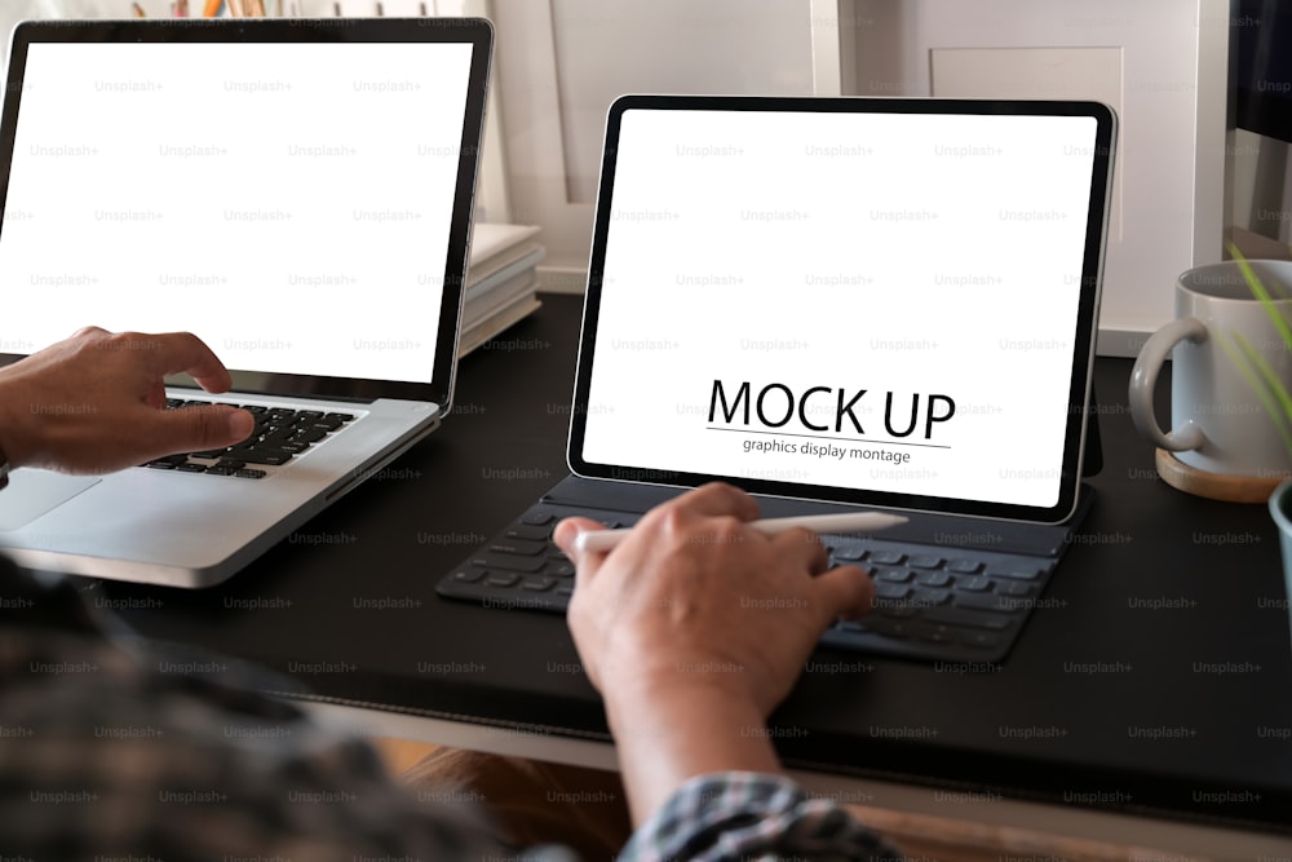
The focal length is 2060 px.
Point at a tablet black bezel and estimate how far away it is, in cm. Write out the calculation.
Location: (868, 106)
Edges: (585, 300), (1097, 296)
Apparent size = sqrt((1097 - 585)**2 + (300 - 296)**2) = 512 px
True size ~ 26.7 cm
Distance = focal length * true size / apparent size = 2060 * 26.7 / 512 = 107.4 cm
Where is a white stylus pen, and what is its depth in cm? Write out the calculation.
Location: (765, 527)
Edges: (574, 543), (907, 520)
Apparent size = sqrt((907 - 574)**2 + (543 - 520)**2) = 334 px
True size ~ 16.2 cm
Distance = focal length * true size / apparent size = 2060 * 16.2 / 334 = 99.9 cm
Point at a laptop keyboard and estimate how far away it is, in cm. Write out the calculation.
Location: (901, 577)
Edges: (451, 571), (1035, 602)
Apparent size = sqrt((1035 - 451)**2 + (602 - 571)**2) = 585 px
True size ~ 28.9 cm
Distance = focal length * true size / apparent size = 2060 * 28.9 / 585 = 101.8 cm
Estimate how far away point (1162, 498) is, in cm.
110.8
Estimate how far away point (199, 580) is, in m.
1.065
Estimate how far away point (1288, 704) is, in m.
0.908
